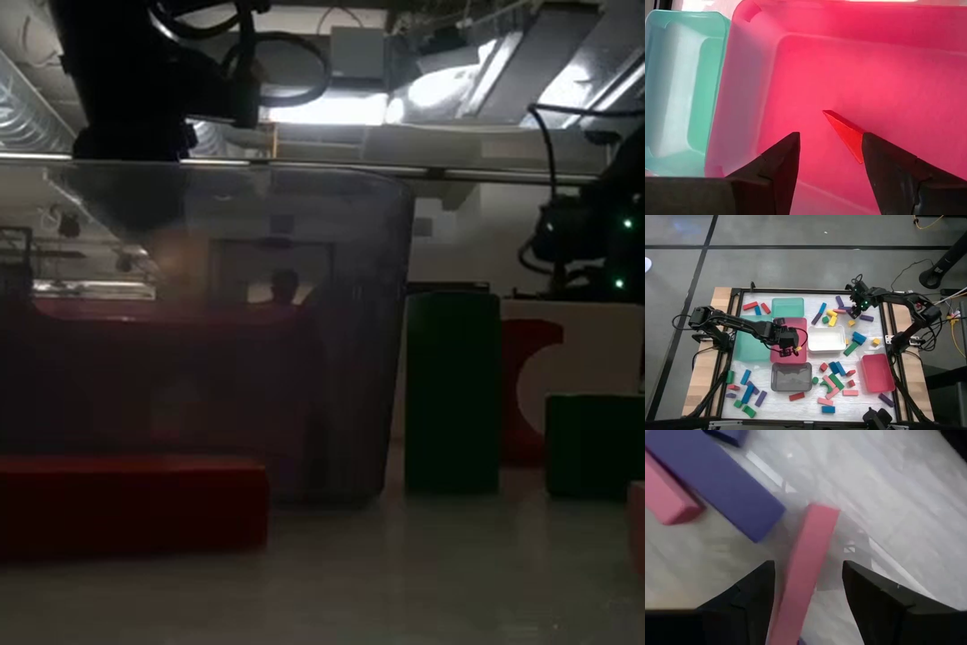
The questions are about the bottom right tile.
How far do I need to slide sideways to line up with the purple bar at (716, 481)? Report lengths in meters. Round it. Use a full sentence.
To line the gripper up with the purple bar at (716, 481), it needs to move 0.05 meters to the left.
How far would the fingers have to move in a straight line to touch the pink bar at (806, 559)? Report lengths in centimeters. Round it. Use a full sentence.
The distance from the fingertips to the pink bar at (806, 559) is 1 centimeter.
